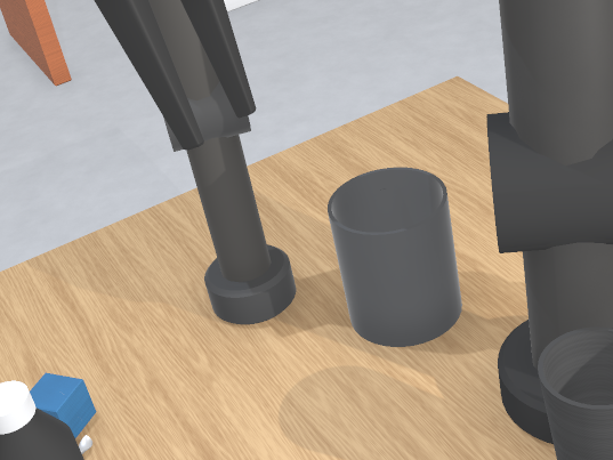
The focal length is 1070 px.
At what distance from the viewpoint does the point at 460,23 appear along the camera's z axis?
2735 mm

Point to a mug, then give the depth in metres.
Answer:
[398, 265], 0.759 metres

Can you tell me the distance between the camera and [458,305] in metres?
0.813

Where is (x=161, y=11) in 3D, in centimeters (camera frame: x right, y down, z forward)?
(-9.7, -14.6, 71.8)

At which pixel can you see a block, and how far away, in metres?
(64, 400), 0.771 metres

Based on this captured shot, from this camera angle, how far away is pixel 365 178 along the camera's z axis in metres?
0.815

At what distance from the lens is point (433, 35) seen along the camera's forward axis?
2.702m

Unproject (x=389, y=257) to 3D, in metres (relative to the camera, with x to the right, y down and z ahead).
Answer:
(0.059, 0.019, 0.755)

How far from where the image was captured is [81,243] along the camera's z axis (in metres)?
1.007

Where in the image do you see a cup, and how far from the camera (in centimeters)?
[602,434], 57.9 centimeters

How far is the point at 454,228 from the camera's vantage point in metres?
0.915

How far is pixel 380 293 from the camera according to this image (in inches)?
30.57

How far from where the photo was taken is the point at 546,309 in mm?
660
